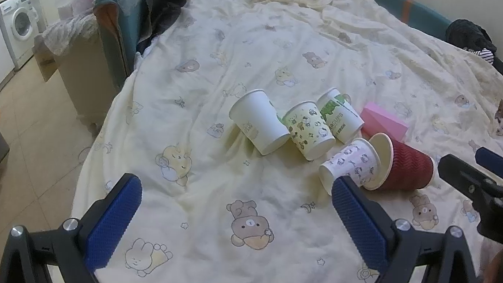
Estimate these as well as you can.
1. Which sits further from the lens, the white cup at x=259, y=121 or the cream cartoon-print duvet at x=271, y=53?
The cream cartoon-print duvet.
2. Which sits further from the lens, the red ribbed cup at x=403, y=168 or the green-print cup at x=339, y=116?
The green-print cup.
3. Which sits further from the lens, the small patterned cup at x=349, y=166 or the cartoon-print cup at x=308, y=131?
The cartoon-print cup.
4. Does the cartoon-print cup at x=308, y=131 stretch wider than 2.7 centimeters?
Yes.
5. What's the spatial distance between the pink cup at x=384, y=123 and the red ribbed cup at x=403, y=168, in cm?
Roughly 11.4 centimeters.
